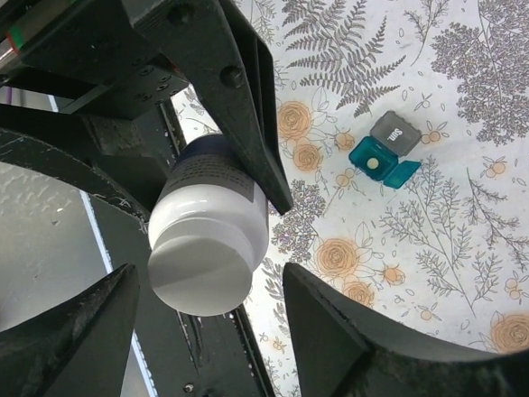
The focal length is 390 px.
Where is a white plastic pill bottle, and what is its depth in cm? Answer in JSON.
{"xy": [207, 229], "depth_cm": 13.6}
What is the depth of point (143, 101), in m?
0.195
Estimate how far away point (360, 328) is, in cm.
8.1
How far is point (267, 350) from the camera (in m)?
0.416
